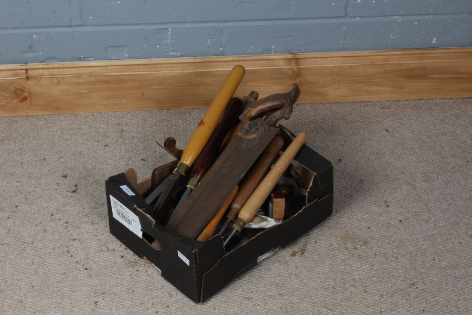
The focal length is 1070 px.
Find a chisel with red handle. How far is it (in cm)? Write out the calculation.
Position in the image: (213, 145)
Edge pixels: (177, 208), (240, 99)
Size in the image = sqrt((240 - 177)^2 + (208 - 99)^2) = 126 px
True size ≈ 27.8 cm
Depth = focal length * true size / size in the image = 1070 * 27.8 / 126 = 236.1 cm
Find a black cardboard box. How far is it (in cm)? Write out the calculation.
Position in the image: (211, 254)
Edge pixels: (126, 246), (331, 207)
Size in the image = sqrt((331 - 126)^2 + (246 - 207)^2) = 209 px
True size ≈ 44.2 cm
Depth = focal length * true size / size in the image = 1070 * 44.2 / 209 = 226.3 cm
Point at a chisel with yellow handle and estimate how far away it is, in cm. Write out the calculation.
Position in the image: (200, 135)
Edge pixels: (153, 216), (242, 66)
Size in the image = sqrt((242 - 153)^2 + (216 - 66)^2) = 174 px
True size ≈ 38.6 cm
Depth = focal length * true size / size in the image = 1070 * 38.6 / 174 = 237.4 cm
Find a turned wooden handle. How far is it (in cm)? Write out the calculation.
Position in the image: (270, 180)
Edge pixels: (236, 228), (304, 132)
Size in the image = sqrt((304 - 236)^2 + (228 - 132)^2) = 118 px
True size ≈ 25.2 cm
Depth = focal length * true size / size in the image = 1070 * 25.2 / 118 = 228.5 cm
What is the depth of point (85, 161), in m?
2.604
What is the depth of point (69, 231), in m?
2.412
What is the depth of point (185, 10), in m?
2.651
